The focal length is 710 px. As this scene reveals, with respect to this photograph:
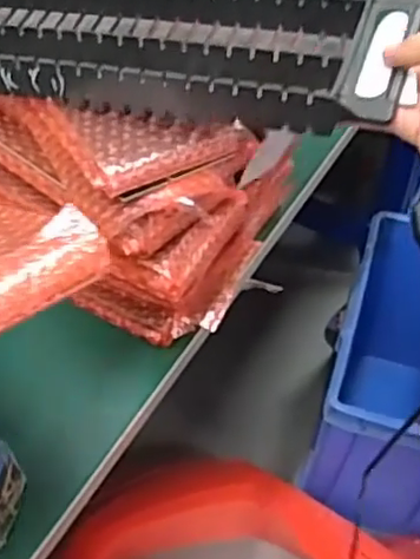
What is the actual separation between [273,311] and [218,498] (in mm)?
416

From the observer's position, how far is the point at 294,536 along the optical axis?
1169 millimetres

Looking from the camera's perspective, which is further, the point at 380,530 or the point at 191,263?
the point at 380,530

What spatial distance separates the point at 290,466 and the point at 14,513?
3.392ft

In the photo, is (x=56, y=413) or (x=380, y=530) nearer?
(x=56, y=413)

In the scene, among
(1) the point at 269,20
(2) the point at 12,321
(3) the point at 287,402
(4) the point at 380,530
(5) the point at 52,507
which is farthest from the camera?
(3) the point at 287,402

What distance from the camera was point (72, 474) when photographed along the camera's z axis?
0.490m

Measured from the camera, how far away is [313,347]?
1.499 meters

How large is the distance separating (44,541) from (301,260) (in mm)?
1233

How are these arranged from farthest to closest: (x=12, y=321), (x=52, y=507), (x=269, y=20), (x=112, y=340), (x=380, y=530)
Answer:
(x=380, y=530)
(x=112, y=340)
(x=269, y=20)
(x=52, y=507)
(x=12, y=321)

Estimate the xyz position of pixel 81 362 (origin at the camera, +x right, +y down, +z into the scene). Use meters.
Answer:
(-0.103, 0.067, 0.565)

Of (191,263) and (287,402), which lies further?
(287,402)

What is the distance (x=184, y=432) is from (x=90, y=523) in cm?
36.9

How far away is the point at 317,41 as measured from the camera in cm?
51.5

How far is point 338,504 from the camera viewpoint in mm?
1120

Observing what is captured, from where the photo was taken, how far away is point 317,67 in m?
0.461

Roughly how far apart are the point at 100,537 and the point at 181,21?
2.714ft

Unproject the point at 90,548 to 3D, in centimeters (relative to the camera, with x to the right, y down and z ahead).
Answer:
(-18.8, 42.3, 107.3)

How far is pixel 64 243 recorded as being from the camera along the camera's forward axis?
0.381m

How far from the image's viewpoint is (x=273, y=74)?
0.469m

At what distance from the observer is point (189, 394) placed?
145.2cm

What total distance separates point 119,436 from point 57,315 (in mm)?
135

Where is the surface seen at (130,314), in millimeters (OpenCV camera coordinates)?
(-65, 28, 571)
